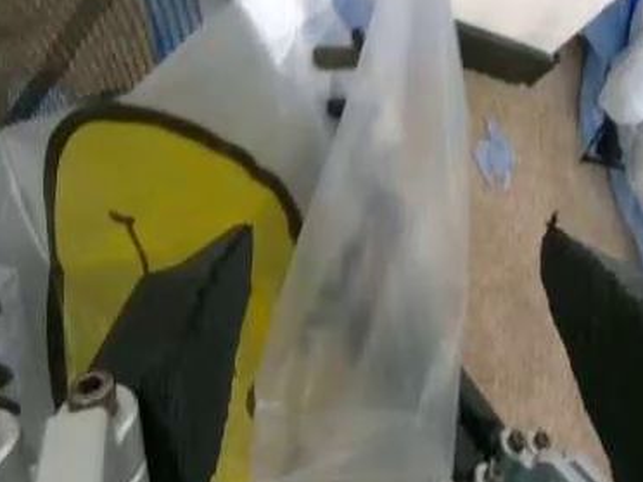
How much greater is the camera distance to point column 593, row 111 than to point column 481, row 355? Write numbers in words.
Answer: Ten inches.
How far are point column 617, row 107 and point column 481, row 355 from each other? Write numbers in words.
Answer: Seventeen inches.
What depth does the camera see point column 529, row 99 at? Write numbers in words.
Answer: Thirty-five inches.
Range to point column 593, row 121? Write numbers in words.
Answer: Thirty-six inches.
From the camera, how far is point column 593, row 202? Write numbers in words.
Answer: Thirty-six inches.
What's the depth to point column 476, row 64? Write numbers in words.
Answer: Thirty-two inches.
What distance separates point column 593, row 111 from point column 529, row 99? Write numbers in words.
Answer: Five inches.
